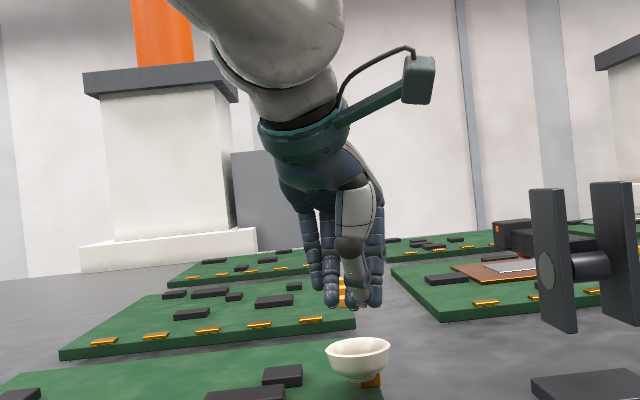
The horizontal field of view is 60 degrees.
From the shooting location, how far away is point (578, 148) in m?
3.350

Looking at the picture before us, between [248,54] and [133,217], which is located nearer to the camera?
[248,54]

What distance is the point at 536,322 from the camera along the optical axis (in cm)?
76.4

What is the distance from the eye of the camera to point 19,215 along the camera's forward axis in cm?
328.9

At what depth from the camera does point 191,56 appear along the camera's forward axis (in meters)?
2.339

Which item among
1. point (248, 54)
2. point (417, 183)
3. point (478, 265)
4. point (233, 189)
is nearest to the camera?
point (248, 54)

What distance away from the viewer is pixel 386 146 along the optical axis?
130.93 inches

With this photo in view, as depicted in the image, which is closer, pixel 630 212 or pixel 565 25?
pixel 630 212

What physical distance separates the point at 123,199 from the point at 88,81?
461 millimetres

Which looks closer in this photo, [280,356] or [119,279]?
[280,356]

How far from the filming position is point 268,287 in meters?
1.190

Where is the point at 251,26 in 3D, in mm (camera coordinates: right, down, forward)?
(-38, -96, 310)

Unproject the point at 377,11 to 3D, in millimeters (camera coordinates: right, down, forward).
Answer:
(342, -1120, 3316)

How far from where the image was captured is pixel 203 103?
2.152m

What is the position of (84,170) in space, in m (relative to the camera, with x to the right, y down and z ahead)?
(-1.388, -0.174, 3.289)

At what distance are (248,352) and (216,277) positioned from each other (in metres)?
0.775

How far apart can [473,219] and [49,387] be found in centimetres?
297.1

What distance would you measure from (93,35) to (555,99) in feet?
9.087

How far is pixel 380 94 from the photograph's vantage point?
0.347 meters

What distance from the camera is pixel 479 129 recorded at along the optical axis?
333.6 centimetres

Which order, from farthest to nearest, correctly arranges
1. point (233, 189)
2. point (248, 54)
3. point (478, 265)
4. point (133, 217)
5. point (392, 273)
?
point (233, 189)
point (133, 217)
point (392, 273)
point (478, 265)
point (248, 54)

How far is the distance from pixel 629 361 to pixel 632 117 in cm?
238.5

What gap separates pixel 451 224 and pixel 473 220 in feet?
0.441
